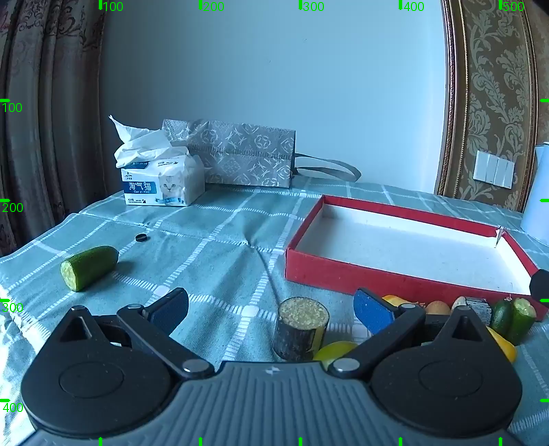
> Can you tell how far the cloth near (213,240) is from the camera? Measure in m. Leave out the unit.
0.305
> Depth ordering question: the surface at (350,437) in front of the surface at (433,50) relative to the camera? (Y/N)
Y
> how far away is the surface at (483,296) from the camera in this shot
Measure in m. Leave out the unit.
0.167
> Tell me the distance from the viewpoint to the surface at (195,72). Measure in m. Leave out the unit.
0.714
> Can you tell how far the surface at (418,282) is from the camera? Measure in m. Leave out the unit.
0.189
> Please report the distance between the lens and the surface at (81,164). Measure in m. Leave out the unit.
0.724
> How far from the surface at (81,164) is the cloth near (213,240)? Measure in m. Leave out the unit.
0.791
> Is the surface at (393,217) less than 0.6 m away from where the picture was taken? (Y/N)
Y
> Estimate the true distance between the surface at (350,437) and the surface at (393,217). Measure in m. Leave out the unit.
0.364
